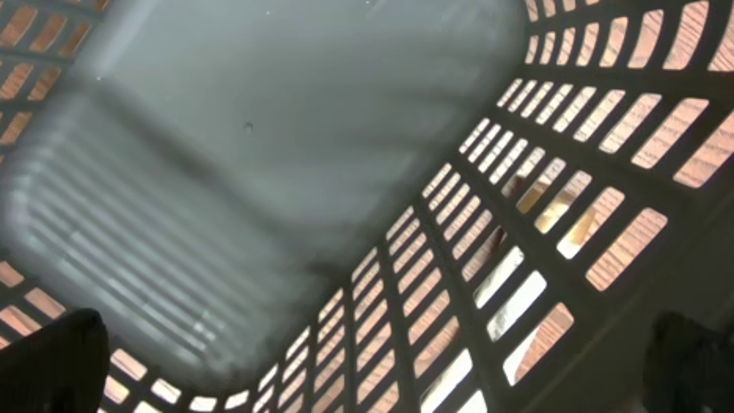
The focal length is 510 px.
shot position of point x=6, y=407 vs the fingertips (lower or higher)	lower
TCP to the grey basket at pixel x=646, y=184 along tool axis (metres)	0.060
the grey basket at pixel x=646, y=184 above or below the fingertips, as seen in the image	above
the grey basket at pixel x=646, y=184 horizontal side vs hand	right
